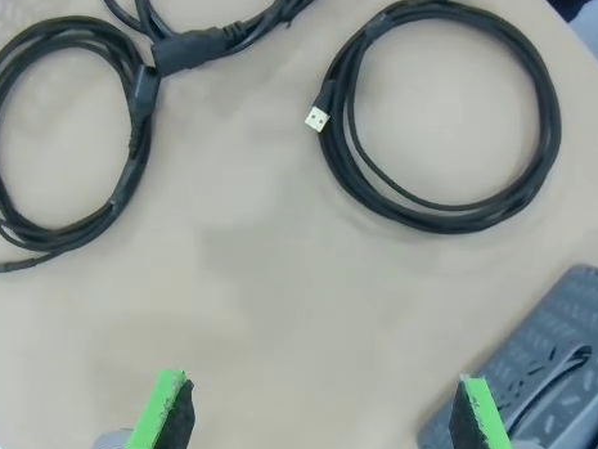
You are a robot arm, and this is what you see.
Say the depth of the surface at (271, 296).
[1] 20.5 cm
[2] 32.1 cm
[2]
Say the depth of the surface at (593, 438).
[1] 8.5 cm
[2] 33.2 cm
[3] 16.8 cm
[2]
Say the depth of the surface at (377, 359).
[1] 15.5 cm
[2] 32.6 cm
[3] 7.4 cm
[2]
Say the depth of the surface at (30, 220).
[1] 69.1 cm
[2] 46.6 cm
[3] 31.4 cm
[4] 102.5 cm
[3]
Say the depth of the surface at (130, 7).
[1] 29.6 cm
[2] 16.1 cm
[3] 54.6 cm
[1]
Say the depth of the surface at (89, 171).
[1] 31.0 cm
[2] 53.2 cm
[1]
